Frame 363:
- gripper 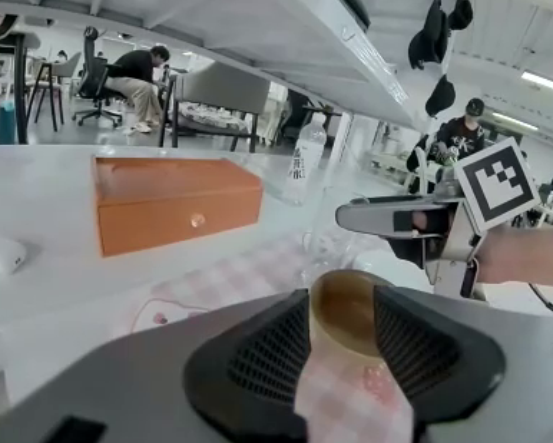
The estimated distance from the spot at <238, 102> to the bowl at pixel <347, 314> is 39.3 inches.
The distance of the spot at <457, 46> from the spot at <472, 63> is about 16.7 inches.
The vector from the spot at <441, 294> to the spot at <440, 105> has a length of 53.1 inches.
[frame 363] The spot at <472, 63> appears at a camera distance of 79.1 inches.
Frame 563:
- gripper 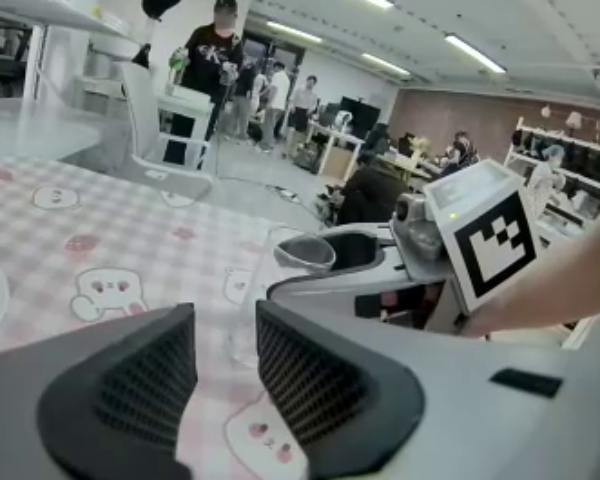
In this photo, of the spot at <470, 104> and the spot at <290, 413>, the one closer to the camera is the spot at <290, 413>.
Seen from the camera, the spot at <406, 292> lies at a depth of 7.7 inches.
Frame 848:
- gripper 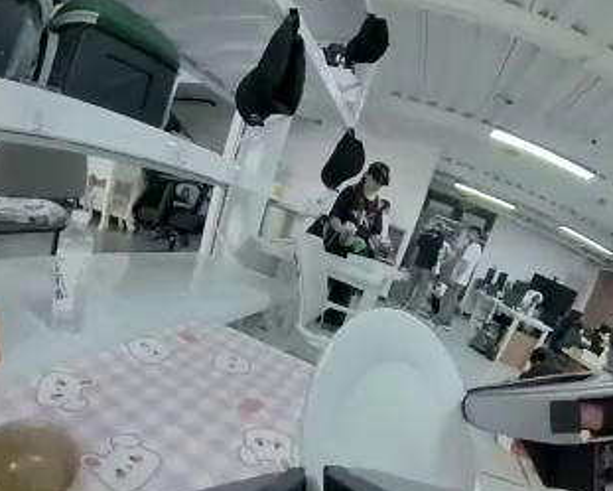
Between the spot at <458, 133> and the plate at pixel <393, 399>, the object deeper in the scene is the spot at <458, 133>.
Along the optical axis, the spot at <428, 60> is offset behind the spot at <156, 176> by 38.2 inches.
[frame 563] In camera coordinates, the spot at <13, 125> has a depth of 18.7 inches.
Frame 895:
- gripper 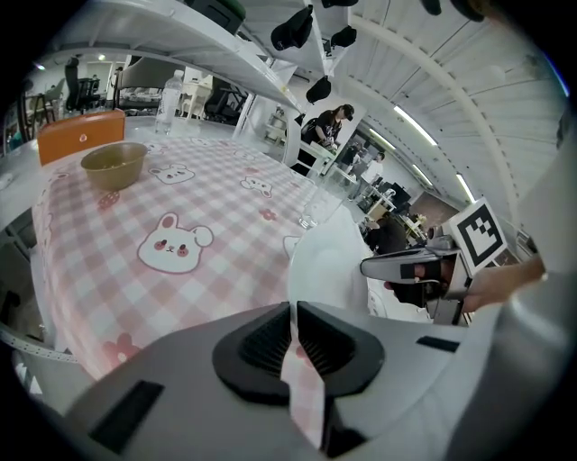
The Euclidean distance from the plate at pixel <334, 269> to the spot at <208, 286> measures 5.3 inches.
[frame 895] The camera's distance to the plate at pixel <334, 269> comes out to 5.8 inches.
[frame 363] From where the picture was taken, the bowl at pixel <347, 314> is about 9.5 inches away.
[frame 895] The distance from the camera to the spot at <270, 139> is 57.6 inches.
